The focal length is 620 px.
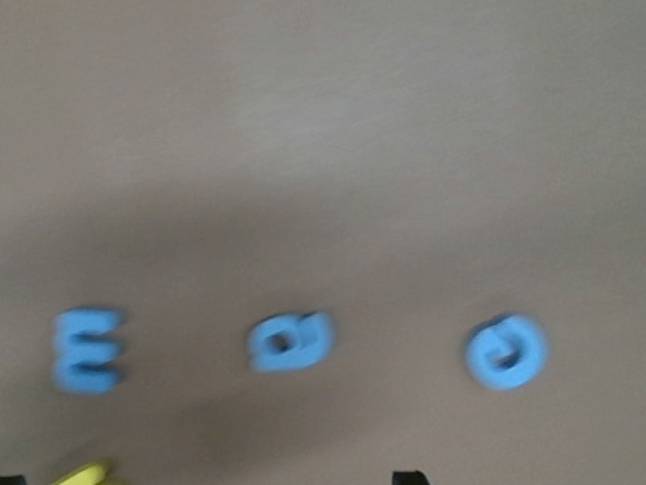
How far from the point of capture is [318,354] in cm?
27.8

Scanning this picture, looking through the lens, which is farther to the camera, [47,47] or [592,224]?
[592,224]

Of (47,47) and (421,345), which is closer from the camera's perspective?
(47,47)

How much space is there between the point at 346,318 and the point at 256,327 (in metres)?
0.042

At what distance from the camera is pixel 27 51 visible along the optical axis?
0.254 metres

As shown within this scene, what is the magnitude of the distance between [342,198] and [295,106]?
45mm

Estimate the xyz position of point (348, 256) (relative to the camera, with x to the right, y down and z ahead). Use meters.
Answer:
(0.011, 0.006, 0.281)

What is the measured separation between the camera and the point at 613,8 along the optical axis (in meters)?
0.281

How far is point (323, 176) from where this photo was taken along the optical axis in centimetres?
27.5

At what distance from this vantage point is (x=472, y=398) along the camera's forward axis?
294mm

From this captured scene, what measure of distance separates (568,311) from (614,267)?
29mm

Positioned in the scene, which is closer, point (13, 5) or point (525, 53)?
point (13, 5)

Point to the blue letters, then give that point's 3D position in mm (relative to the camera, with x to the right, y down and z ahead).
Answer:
[289,343], at (-16, 46, 279)

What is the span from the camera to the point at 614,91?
28.6cm

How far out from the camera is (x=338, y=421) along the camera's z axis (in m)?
0.288

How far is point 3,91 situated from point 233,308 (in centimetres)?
13.8

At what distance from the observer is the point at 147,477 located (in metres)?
0.280

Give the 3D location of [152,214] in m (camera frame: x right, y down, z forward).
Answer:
(-0.076, -0.012, 0.269)
